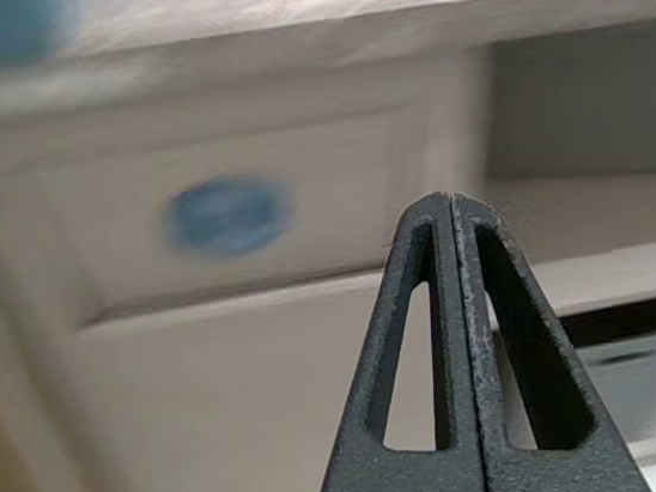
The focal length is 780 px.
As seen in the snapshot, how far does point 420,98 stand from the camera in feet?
1.980

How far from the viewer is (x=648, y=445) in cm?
116.9

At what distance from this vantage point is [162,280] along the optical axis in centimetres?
72.2

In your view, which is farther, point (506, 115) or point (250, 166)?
point (506, 115)

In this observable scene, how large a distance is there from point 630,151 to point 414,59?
19.63 inches

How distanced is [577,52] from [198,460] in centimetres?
64.0

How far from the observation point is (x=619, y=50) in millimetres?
842

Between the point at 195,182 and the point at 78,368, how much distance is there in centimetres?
25.7

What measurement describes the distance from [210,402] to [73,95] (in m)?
0.436

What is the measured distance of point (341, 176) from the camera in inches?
25.83

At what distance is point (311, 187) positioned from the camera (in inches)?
26.04

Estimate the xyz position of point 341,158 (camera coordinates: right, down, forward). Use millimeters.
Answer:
(12, -72, 641)

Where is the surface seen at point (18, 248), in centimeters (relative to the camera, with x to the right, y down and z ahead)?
(-24.7, 0.2, 64.2)

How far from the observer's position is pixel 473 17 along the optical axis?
51.6 cm

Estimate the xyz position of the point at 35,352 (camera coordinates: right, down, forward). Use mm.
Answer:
(-269, 98, 736)

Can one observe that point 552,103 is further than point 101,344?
Yes

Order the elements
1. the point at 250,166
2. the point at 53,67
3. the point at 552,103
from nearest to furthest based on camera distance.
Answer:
the point at 53,67 → the point at 250,166 → the point at 552,103

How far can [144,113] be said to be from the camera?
1.862 feet

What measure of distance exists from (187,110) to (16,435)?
1.217ft

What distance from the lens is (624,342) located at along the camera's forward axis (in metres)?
0.959

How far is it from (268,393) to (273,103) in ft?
1.261

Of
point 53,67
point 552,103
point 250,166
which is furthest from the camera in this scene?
point 552,103

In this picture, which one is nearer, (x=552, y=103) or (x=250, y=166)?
(x=250, y=166)
